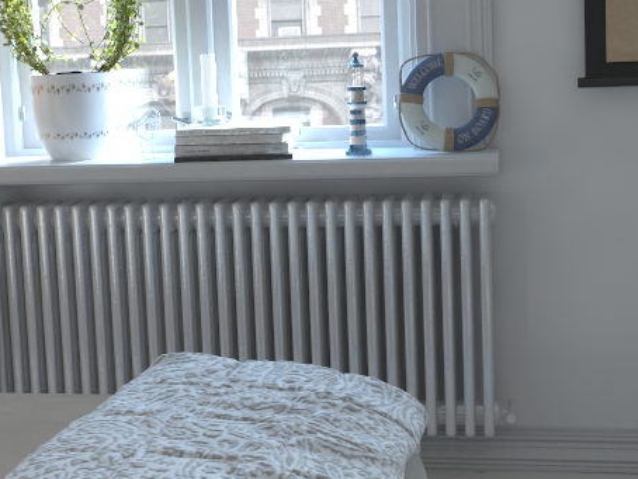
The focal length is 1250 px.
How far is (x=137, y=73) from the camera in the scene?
3.12 meters

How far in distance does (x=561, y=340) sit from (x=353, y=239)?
21.7 inches

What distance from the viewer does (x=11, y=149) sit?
3.16m

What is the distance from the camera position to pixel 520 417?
2.99 meters

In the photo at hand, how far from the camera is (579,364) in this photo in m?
2.94

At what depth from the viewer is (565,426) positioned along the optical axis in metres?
2.97

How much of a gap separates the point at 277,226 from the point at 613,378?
86 cm

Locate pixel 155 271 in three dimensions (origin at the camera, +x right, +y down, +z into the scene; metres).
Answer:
(-0.39, 0.08, 2.96)

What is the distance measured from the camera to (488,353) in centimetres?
282

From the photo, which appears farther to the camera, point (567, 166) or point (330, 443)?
point (567, 166)

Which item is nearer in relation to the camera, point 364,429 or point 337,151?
point 364,429

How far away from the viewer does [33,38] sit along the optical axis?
3.13 meters

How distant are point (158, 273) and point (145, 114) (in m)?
0.44

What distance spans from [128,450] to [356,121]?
164cm

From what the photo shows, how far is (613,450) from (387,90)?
994 mm

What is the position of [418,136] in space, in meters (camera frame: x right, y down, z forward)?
(0.22, -0.23, 2.80)

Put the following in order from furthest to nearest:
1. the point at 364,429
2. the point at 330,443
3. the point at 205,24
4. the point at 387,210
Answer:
the point at 205,24 > the point at 387,210 > the point at 364,429 > the point at 330,443

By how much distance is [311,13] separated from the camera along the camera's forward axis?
303cm

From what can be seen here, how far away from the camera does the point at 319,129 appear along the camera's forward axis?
305cm

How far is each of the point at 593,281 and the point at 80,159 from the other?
1.24 meters

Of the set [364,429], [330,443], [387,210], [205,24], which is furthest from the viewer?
[205,24]

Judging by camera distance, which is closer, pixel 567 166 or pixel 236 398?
pixel 236 398

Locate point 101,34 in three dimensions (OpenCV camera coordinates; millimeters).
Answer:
(-550, -520, 3121)
